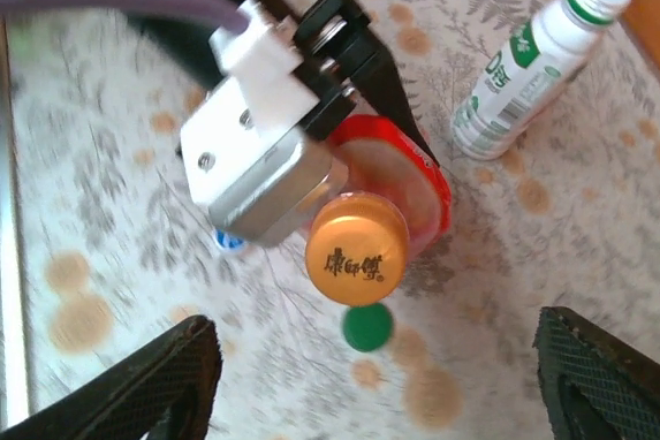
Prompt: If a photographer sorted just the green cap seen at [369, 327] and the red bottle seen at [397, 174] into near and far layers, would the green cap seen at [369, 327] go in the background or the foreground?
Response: the background

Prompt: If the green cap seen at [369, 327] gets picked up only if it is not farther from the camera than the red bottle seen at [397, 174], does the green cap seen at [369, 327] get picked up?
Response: no

